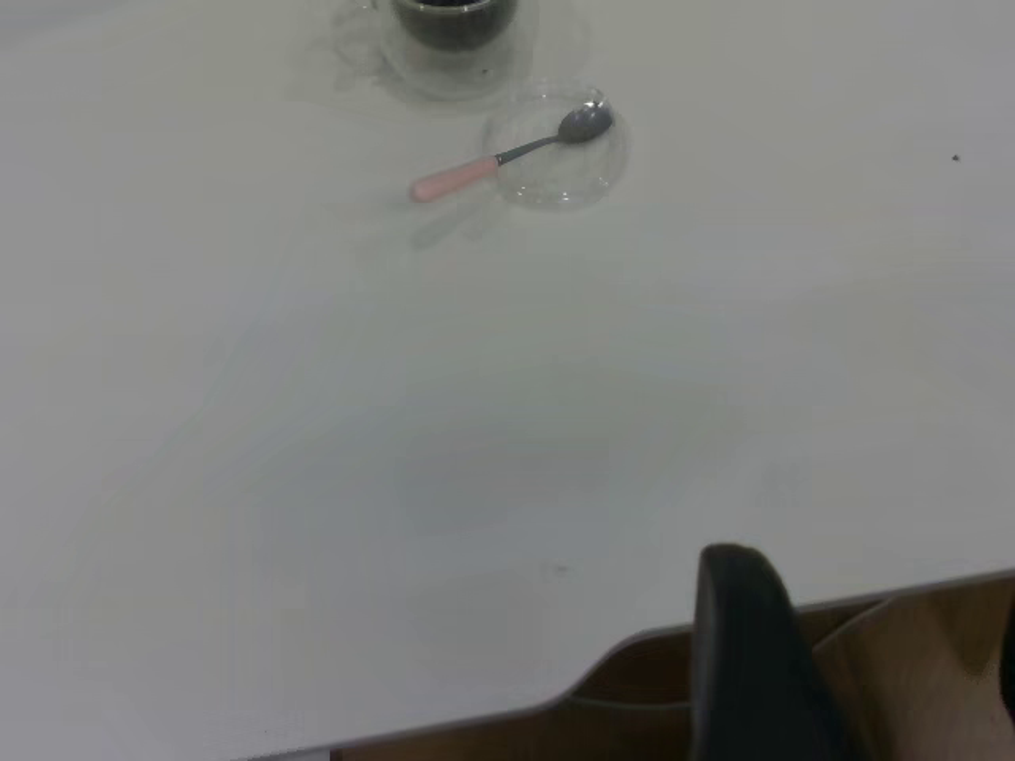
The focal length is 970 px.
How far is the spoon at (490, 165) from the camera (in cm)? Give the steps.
Actual span ~ 13.3 cm
Edges: (416, 200), (611, 111)
Span in pixels = sqrt((611 - 416)**2 + (200 - 111)**2) = 214 px
Distance = focal length * actual span / span in pixels = 970 * 13.3 / 214 = 60.3 cm
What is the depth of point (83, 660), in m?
0.469
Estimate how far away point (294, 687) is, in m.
0.461
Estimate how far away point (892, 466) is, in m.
0.500
